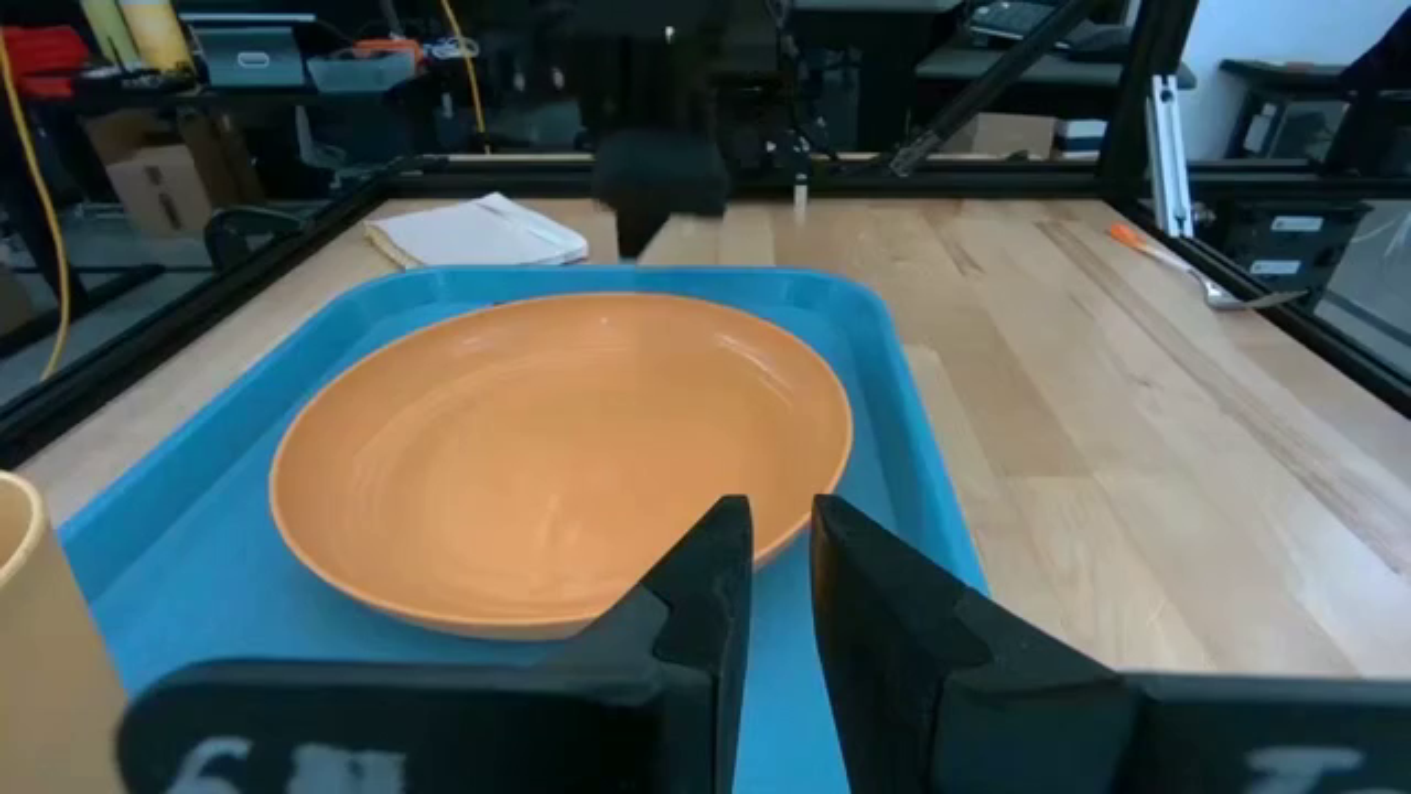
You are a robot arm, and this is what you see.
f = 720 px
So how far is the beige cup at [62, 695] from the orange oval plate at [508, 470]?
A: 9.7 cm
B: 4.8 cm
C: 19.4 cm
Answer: C
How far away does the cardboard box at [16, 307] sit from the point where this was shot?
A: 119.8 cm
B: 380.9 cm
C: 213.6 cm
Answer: C
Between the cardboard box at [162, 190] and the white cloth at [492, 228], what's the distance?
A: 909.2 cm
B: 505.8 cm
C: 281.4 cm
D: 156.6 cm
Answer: C
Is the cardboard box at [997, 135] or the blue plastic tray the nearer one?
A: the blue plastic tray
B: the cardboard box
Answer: A
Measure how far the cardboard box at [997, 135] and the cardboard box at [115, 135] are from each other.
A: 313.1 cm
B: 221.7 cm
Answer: A
